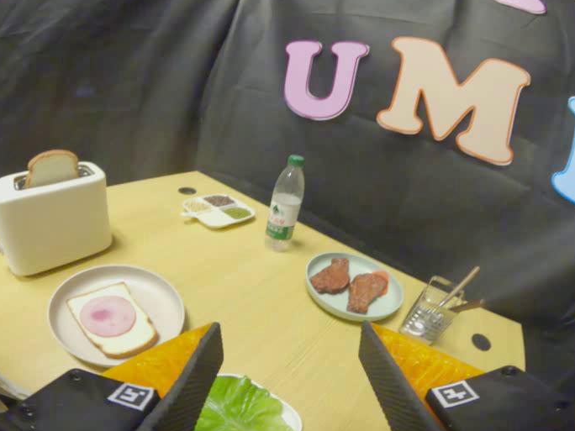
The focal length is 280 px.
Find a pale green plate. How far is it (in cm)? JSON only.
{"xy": [332, 302], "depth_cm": 48.1}
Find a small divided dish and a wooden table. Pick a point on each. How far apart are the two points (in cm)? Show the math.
Small divided dish: at (217, 210), depth ≈ 70.1 cm
Wooden table: at (259, 279), depth ≈ 51.0 cm
Gap across the image ≈ 21.1 cm
Depth gap = 70.1 − 51.0 = 19.1 cm
Distance = √(gap across the image² + depth gap²) = √(21.1² + 19.1²) = 28.5 cm
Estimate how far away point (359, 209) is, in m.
0.782
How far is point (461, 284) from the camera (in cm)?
41.6
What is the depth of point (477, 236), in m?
0.600
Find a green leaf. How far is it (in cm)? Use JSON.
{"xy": [242, 419], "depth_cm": 23.9}
